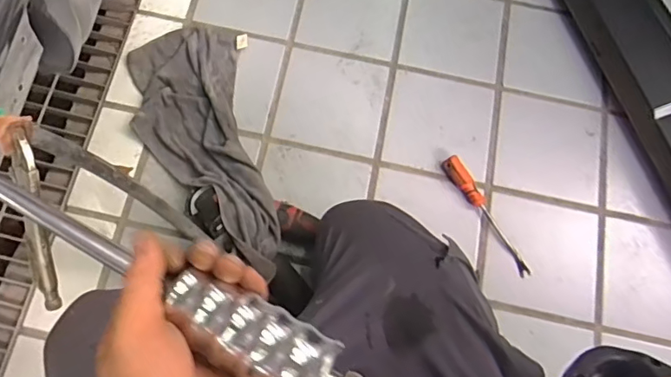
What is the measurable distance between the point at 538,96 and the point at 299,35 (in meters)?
0.49

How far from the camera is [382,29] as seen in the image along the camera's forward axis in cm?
106.1

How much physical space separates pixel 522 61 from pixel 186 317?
1.14 meters

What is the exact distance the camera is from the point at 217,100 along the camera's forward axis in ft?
3.11

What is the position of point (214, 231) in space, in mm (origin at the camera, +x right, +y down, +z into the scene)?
(-192, 68, 793)

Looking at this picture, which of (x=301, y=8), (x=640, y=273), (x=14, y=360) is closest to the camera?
(x=14, y=360)

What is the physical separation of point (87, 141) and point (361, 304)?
62.9cm

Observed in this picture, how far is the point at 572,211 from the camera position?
0.95 m

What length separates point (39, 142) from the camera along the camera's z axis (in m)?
0.50

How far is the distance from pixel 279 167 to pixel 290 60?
232 mm

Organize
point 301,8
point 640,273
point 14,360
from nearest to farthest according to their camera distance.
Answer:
point 14,360 < point 640,273 < point 301,8

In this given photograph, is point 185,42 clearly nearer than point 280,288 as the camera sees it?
No

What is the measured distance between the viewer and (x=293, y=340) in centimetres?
27.7

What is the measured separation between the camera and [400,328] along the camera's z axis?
58.5cm

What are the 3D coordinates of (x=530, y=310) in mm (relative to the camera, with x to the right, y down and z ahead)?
(340, 214, 929)

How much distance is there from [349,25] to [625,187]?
627 mm

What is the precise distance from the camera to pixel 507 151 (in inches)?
43.36

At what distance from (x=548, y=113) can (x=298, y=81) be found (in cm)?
49.0

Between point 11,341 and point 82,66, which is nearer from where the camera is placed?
point 11,341

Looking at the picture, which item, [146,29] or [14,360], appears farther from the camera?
[146,29]

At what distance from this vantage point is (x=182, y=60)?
0.97m

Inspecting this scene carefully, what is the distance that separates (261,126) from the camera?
0.96m

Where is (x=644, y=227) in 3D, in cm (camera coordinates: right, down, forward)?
(55.6, 7.0, 97.5)
